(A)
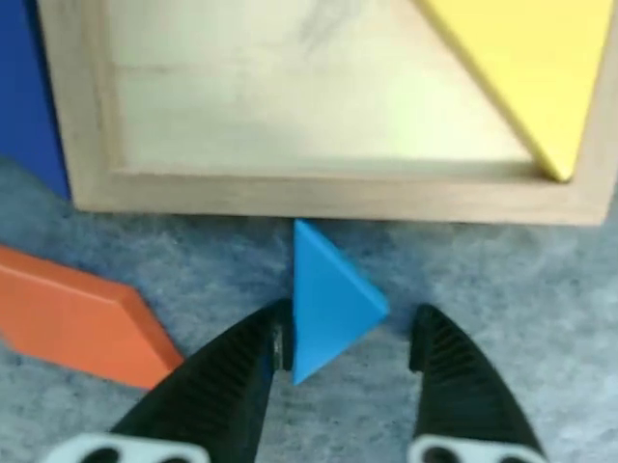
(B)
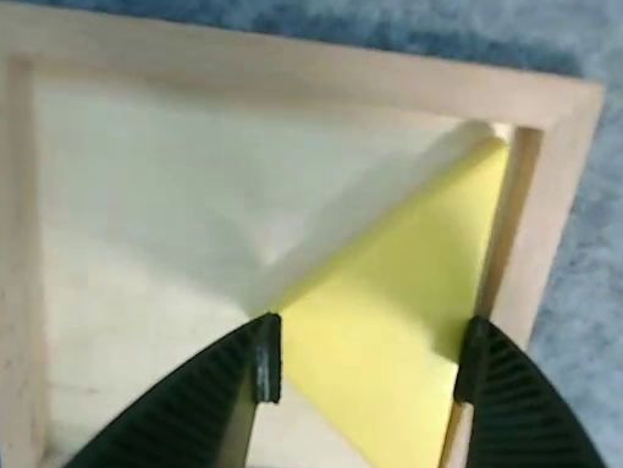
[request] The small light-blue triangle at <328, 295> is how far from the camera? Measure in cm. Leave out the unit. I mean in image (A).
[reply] 10.3
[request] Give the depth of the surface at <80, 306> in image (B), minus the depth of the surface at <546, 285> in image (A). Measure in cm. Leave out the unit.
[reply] 2.2
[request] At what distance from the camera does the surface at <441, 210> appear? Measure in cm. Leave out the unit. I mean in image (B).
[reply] 11.0
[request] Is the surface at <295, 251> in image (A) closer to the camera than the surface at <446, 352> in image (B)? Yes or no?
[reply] yes
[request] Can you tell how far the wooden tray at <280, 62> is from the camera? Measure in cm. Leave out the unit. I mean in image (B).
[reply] 10.2
